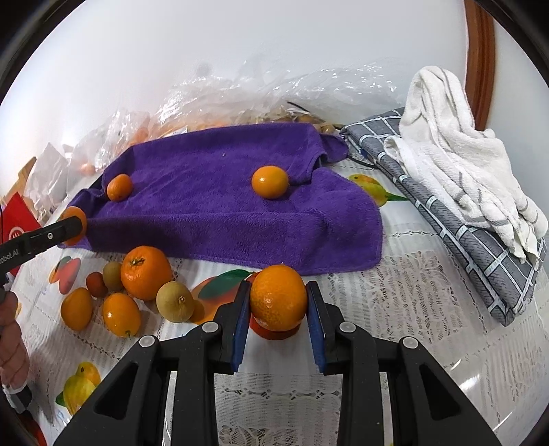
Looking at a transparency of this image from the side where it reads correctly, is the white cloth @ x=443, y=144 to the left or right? right
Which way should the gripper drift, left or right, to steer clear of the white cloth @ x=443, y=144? left
